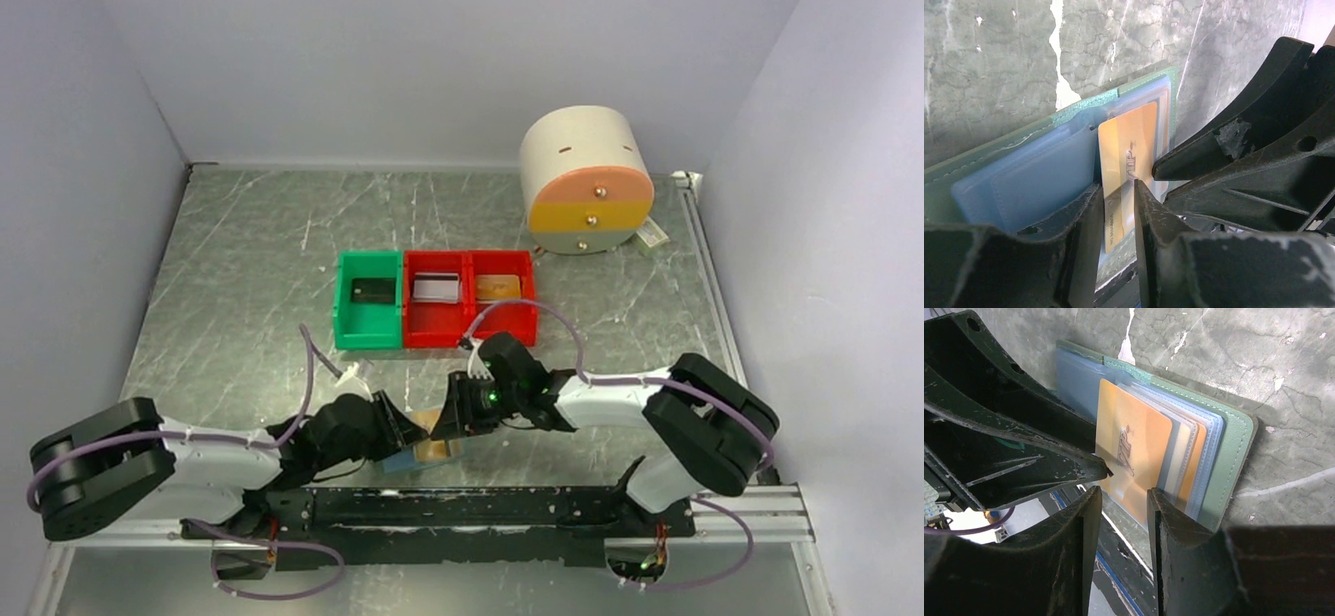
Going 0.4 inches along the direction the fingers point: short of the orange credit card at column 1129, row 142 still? Yes
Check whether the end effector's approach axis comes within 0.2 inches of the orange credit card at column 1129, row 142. No
